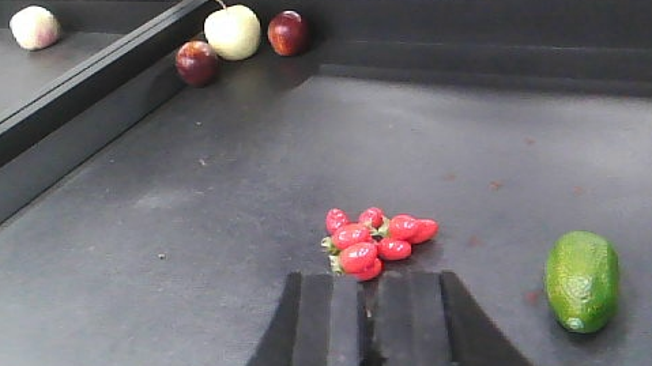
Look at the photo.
> Whats the length of the green fruit at (x=580, y=280)
(Unit: centimeters) Answer in JSON.
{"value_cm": 7}
> How wide does the hand have to open to take the green fruit at (x=580, y=280)? (Unit: centimeters) Answer in JSON.
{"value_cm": 5}
> Range to the green fruit at (x=580, y=280)? (Unit: centimeters) Answer in JSON.
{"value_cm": 46}
